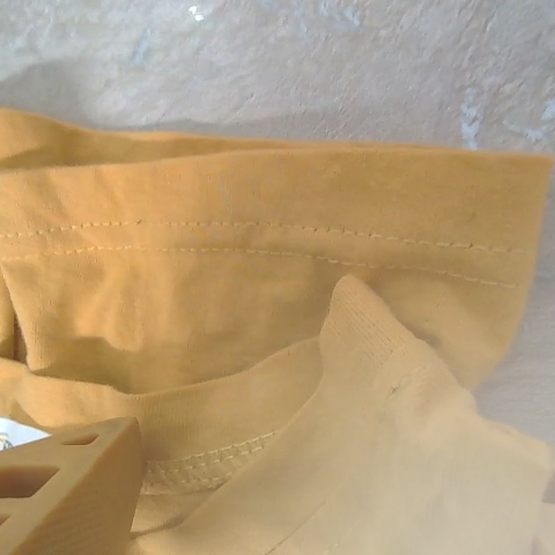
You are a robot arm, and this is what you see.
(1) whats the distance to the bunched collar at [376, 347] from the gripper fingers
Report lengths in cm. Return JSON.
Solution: {"value_cm": 2.9}
